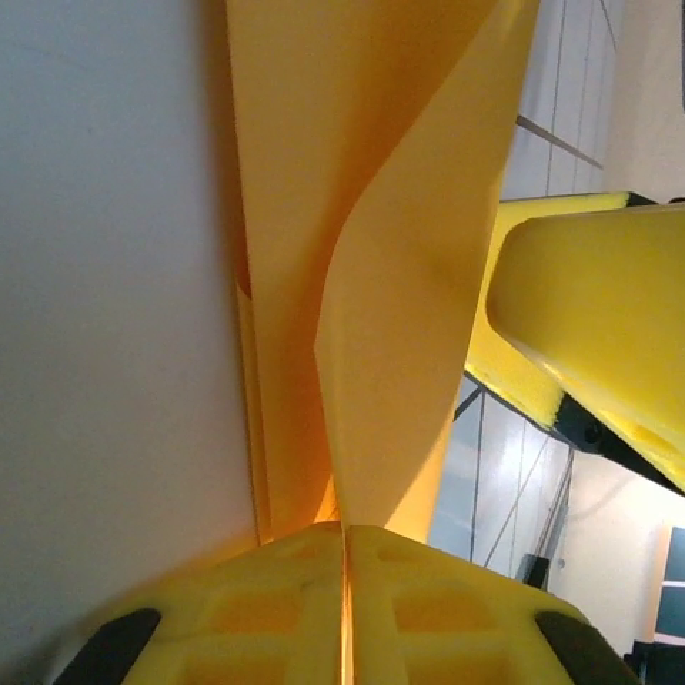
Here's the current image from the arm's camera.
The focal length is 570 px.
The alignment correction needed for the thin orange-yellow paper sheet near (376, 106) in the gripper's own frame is 1 centimeter right and 7 centimeters up.
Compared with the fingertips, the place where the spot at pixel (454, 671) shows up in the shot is lower.
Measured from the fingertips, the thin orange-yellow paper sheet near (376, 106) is 8 centimeters away.
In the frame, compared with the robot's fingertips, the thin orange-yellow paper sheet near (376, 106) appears higher.
